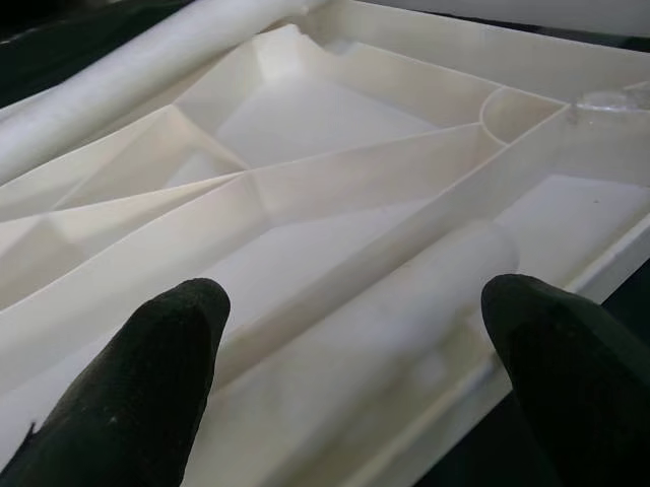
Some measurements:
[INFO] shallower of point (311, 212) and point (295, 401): point (295, 401)
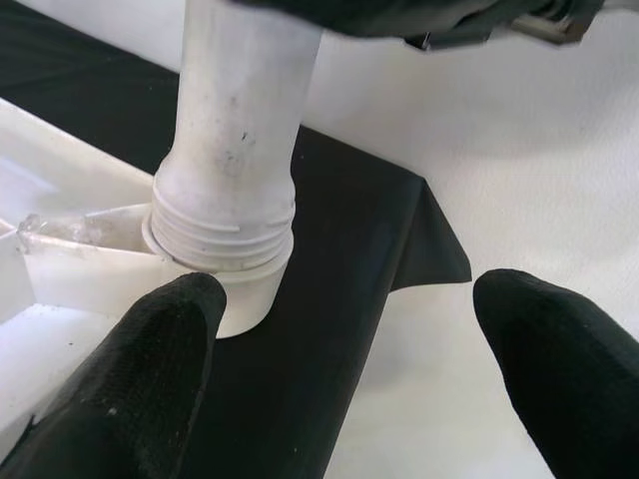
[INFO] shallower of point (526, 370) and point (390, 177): point (526, 370)
